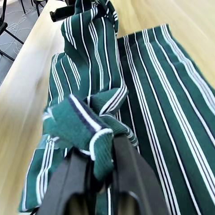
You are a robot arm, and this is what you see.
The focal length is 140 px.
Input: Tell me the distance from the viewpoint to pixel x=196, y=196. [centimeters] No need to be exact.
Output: Looks like 12 centimeters.
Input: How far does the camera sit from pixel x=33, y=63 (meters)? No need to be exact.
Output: It's roughly 0.34 meters from the lens.
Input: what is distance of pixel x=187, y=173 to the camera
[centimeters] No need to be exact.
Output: 13 centimeters from the camera.
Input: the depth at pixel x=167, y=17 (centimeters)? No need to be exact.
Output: Somewhere near 32 centimeters.
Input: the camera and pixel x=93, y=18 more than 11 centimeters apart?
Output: Yes.
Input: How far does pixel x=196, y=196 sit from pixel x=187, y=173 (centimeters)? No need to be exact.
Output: About 2 centimeters.
